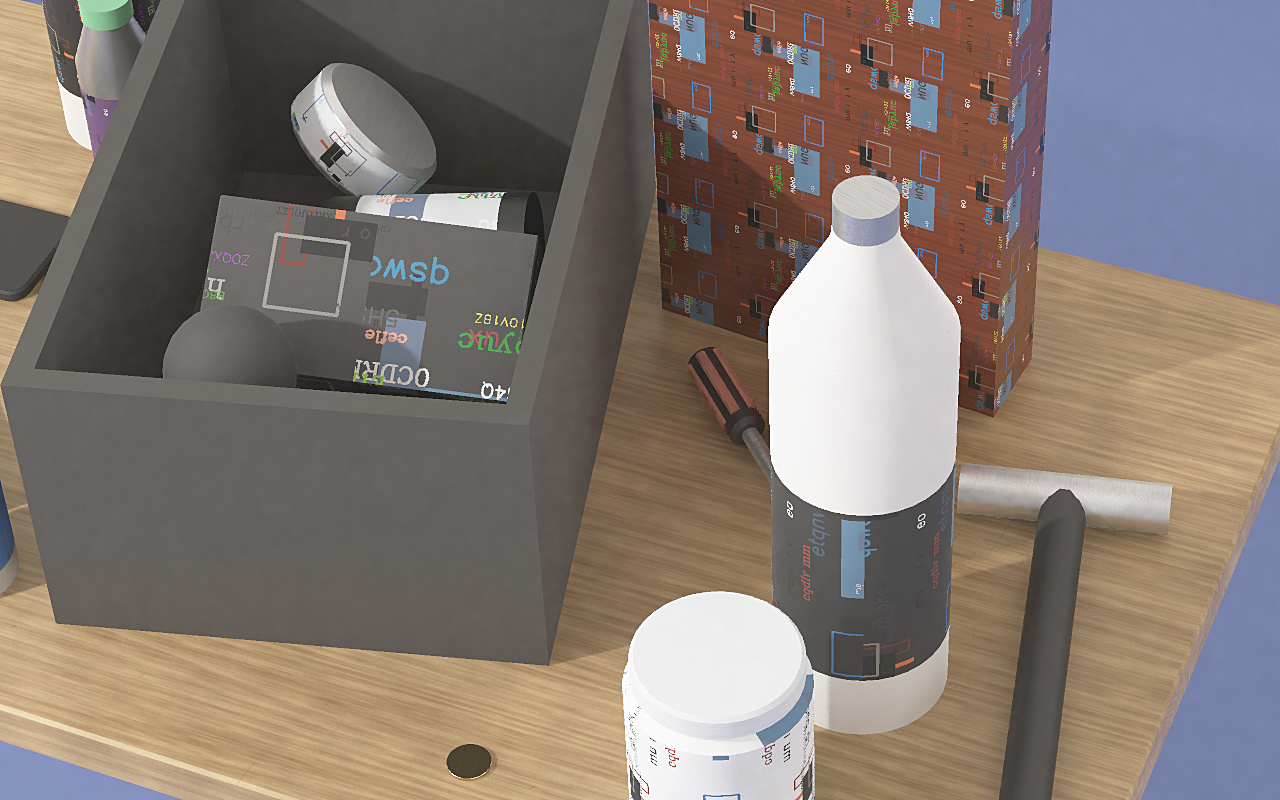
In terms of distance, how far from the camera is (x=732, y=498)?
177.3 centimetres

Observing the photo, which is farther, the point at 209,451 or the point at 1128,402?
the point at 1128,402

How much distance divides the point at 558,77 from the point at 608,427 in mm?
218

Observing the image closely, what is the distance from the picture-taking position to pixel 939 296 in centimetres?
150.7

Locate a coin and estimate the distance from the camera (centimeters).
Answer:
[469, 762], 164.4 centimeters

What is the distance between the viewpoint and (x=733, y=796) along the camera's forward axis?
152.9 centimetres

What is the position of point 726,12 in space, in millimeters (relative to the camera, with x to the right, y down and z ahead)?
(45, -200, 1713)

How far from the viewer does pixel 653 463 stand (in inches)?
70.66

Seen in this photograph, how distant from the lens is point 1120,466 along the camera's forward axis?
1.780 metres

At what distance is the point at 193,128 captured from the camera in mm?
1867

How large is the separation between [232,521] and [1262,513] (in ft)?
4.834

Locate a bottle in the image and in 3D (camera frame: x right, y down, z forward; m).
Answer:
(865, 466), at (0.103, 0.030, 1.521)

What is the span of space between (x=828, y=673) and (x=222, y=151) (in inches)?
20.98

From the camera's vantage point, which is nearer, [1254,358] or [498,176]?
[1254,358]

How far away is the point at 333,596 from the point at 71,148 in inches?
17.99

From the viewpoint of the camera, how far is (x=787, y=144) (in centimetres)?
175.3

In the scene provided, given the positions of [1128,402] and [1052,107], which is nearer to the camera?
[1128,402]

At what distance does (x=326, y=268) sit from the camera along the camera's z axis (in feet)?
5.592

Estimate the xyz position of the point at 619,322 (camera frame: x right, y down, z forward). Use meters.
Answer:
(-0.011, -0.043, 1.852)
